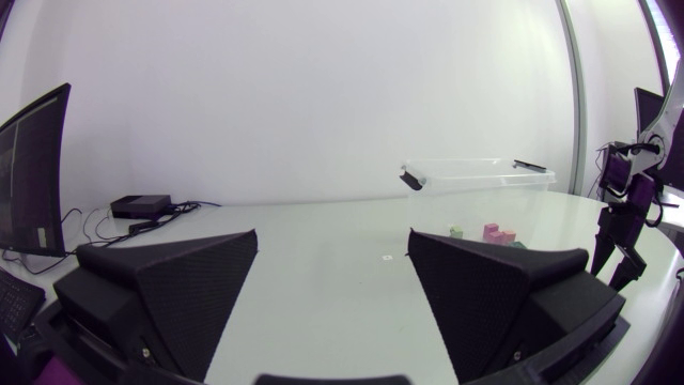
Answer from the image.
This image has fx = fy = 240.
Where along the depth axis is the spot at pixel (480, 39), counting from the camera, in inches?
Around 29.0 in.
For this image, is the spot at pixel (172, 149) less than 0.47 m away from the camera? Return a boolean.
False
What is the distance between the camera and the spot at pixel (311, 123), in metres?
0.763 m, roughly.
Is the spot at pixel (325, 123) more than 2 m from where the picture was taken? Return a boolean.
False
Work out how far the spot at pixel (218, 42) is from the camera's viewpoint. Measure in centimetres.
Roughly 68.0 cm from the viewpoint.
